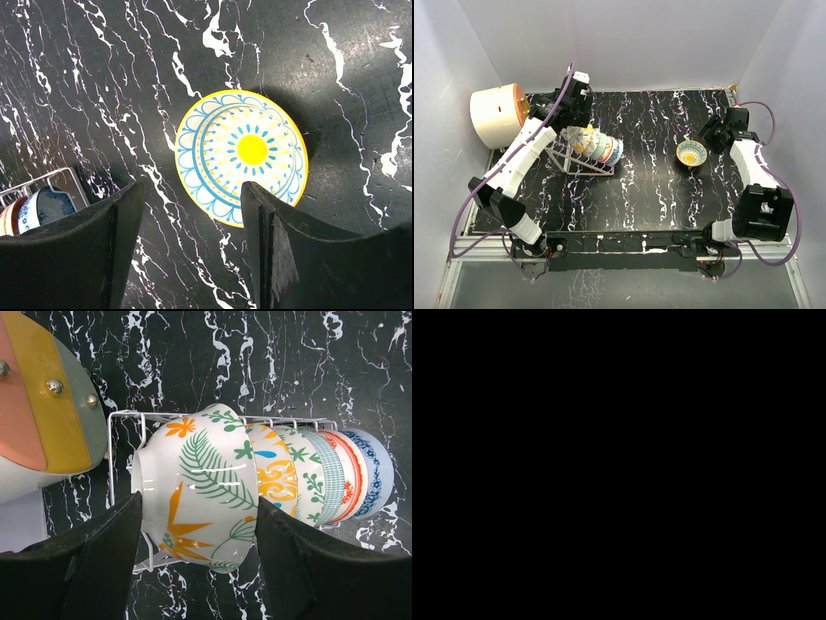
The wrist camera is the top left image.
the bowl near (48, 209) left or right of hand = left
